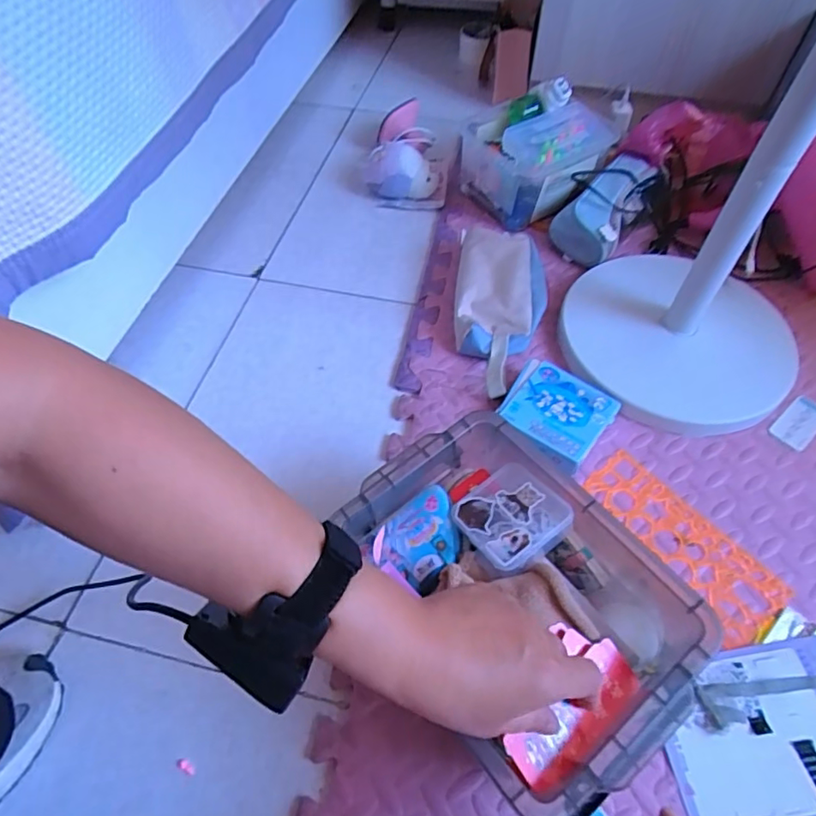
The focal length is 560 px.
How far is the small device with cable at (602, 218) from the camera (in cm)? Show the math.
Opposite edges: (564, 257), (655, 166)
Actual size ≈ 19.0 cm
Size in the image = √((655 - 564)² + (257 - 166)²) = 129 px
Depth = focal length × actual size / size in the image = 560 × 19.0 / 129 = 82.5 cm
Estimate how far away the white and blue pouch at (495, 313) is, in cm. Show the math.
Opposite edges: (513, 233), (490, 399)
Actual size ≈ 21.8 cm
Size in the image = √((513 - 490)² + (399 - 233)²) = 168 px
Depth = focal length × actual size / size in the image = 560 × 21.8 / 168 = 72.7 cm
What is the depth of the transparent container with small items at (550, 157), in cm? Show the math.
Opposite edges: (580, 101), (484, 207)
Actual size ≈ 21.6 cm
Size in the image = √((580 - 484)² + (207 - 101)²) = 143 px
Depth = focal length × actual size / size in the image = 560 × 21.6 / 143 = 84.6 cm
